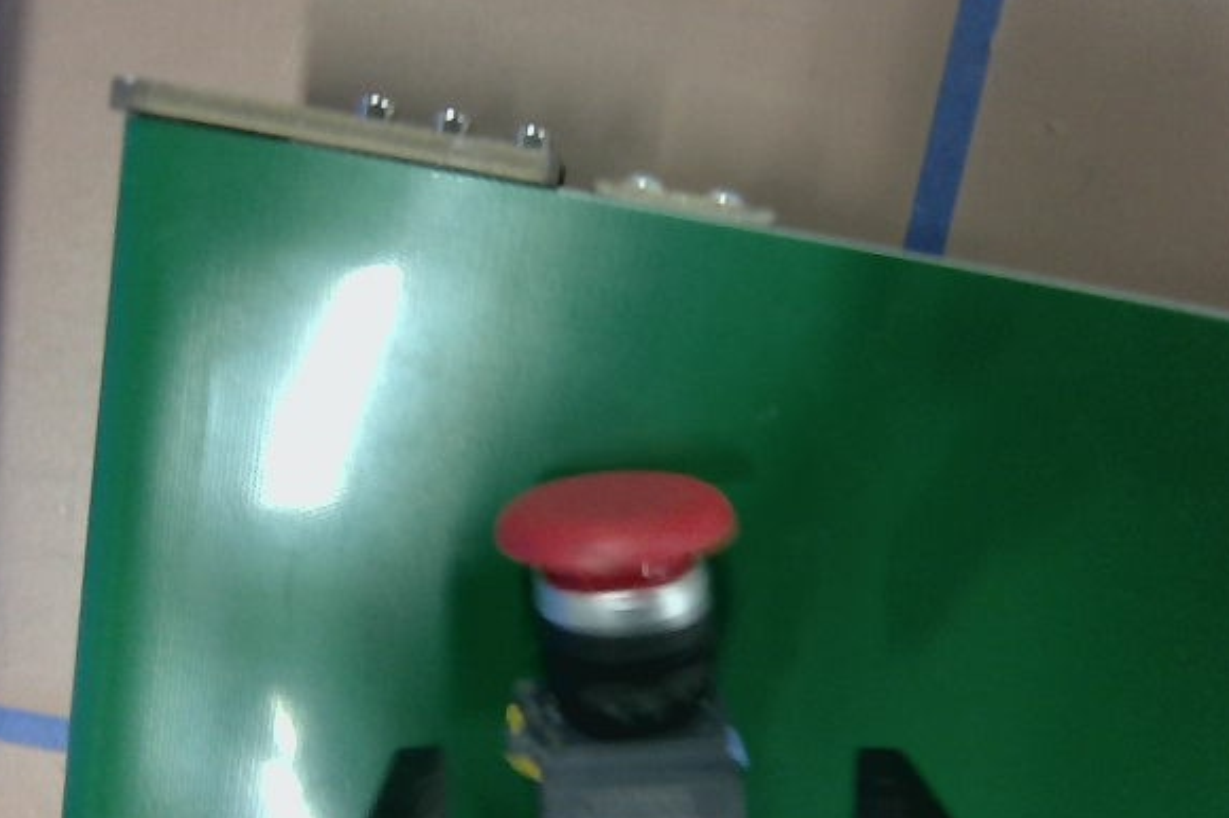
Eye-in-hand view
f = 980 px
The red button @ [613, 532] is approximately 2.1 centimetres in width.
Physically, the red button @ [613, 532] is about 4.3 centimetres in length.
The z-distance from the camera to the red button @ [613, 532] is 16.6 centimetres.
